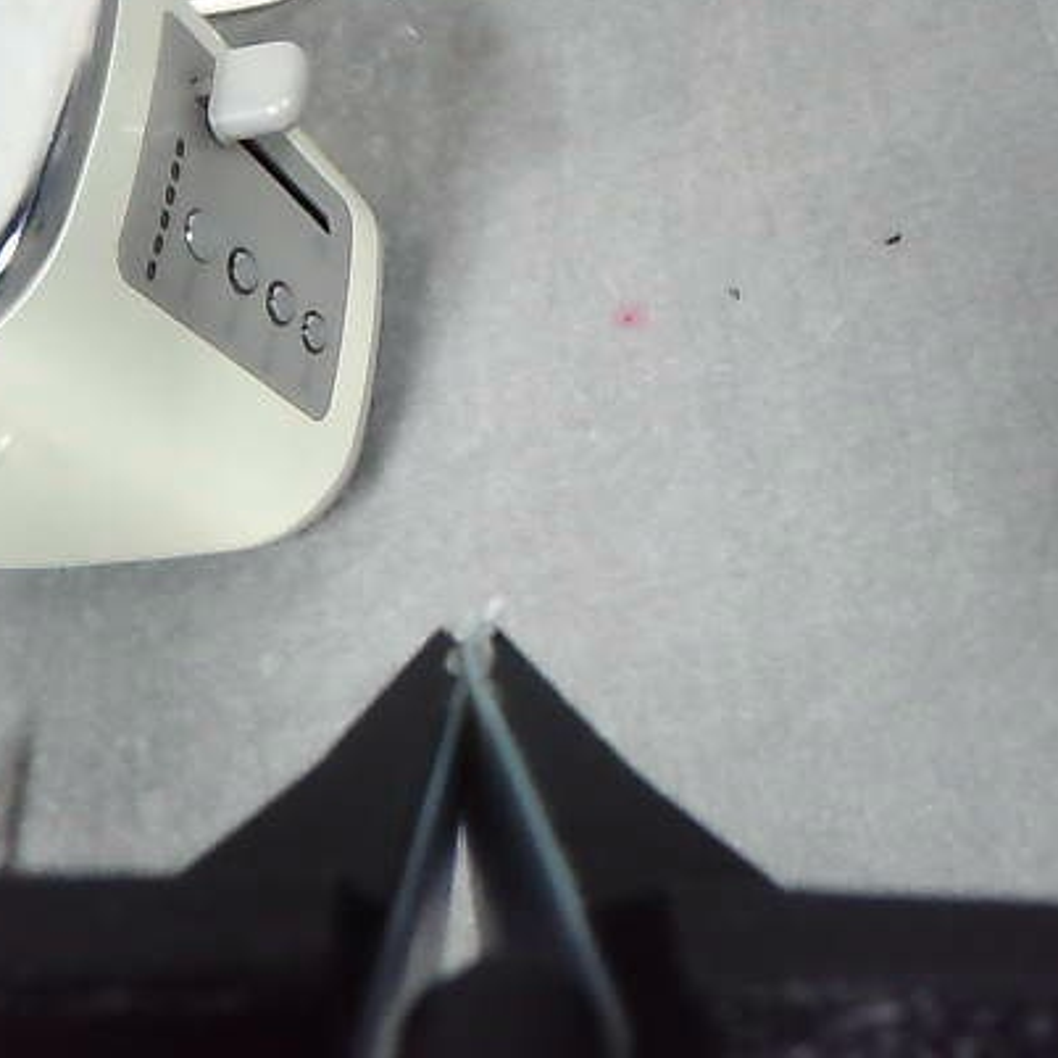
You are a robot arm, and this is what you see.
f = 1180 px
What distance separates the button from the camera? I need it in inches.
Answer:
about 12.8 inches
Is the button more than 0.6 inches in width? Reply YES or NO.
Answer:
YES
